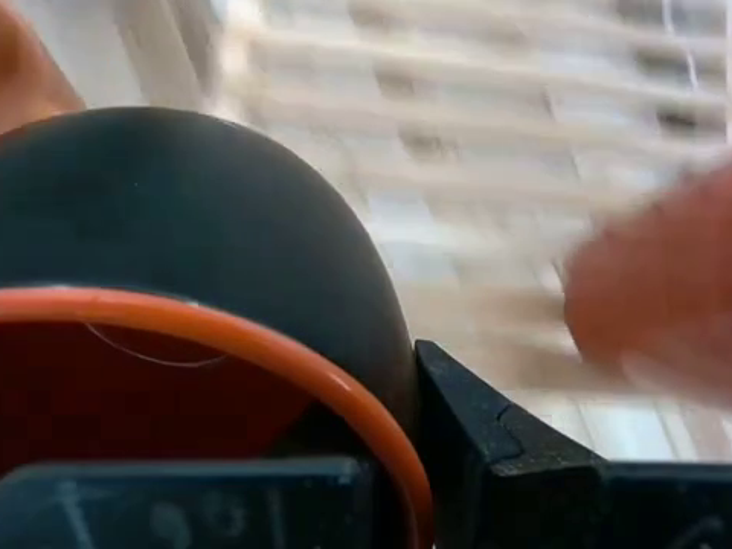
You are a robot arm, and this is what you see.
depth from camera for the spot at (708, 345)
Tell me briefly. The spot at (708, 345) sits about 16.0 centimetres away.
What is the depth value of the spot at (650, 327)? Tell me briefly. The camera is 18.0 centimetres from the spot at (650, 327).
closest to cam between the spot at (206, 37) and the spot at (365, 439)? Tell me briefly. Going with the spot at (365, 439).
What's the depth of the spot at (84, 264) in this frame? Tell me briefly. Maybe 6.0 centimetres.
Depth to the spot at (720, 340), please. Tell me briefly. Maybe 15.5 centimetres.
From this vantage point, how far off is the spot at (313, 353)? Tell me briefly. Depth: 6.4 centimetres.
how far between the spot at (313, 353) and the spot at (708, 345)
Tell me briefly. Approximately 15.2 centimetres.
